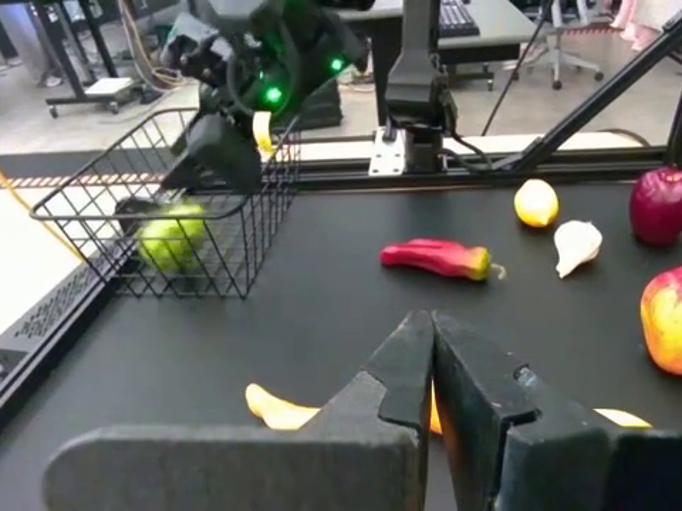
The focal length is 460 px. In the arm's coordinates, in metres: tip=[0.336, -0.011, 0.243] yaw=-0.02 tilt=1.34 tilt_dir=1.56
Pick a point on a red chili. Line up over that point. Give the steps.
Red chili: at (439, 256)
Going straight down, the gripper lands: below the image
Error right in the image ≈ 0.032 m
Error up in the image ≈ 0.339 m
Image right, in the arm's axes = (cos(yaw), sin(yaw)) = (cos(-0.02), sin(-0.02)) = (1.000, -0.020)
Image up, in the arm's axes = (-sin(yaw), cos(yaw)) = (0.020, 1.000)
Move = error right × image right + error up × image up = 0.032 × (1.000, -0.020) + 0.339 × (0.020, 1.000) = (0.039, 0.338) m
Goal = tip + move = (0.336, -0.011) + (0.039, 0.338) = (0.375, 0.327) m
Distance to move = √(0.039² + 0.338²) = 0.340 m
Lined up to begin with (within 0.02 m)? 0.340 ≥ 0.02, so no
